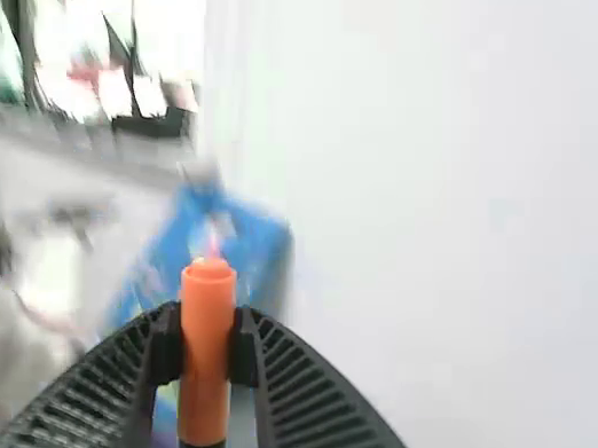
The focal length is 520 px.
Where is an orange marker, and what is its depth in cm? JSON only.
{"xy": [210, 278], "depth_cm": 12.0}
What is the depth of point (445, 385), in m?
0.521
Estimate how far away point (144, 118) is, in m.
0.855
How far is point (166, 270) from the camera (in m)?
0.712
